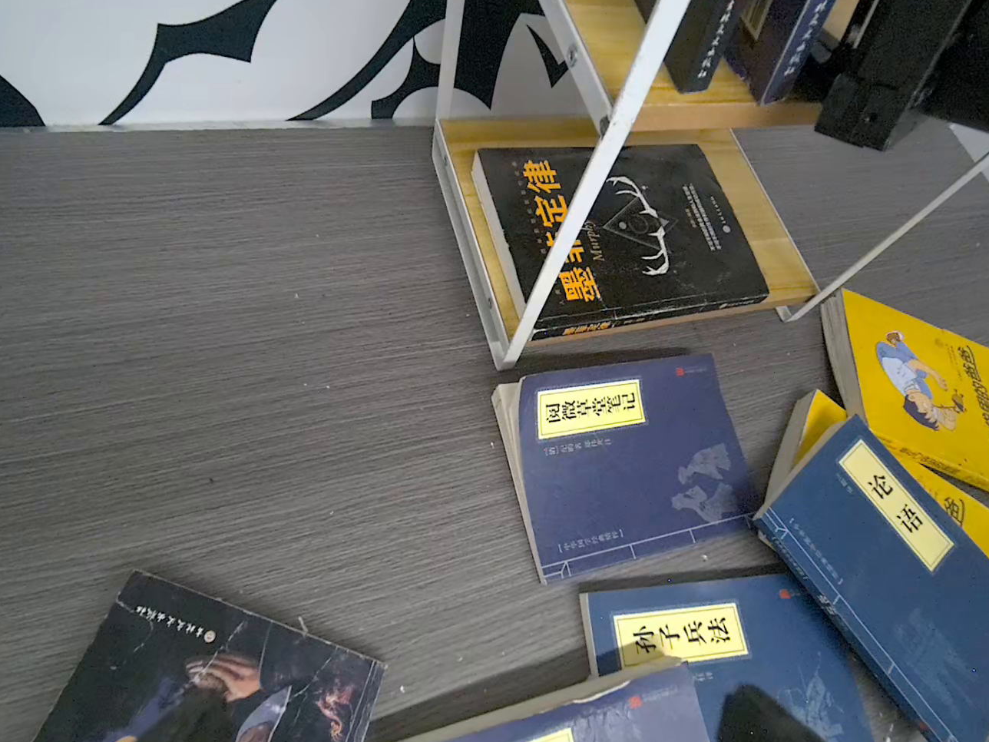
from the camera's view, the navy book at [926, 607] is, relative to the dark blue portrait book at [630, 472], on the right.
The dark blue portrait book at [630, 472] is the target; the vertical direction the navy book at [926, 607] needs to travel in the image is up.
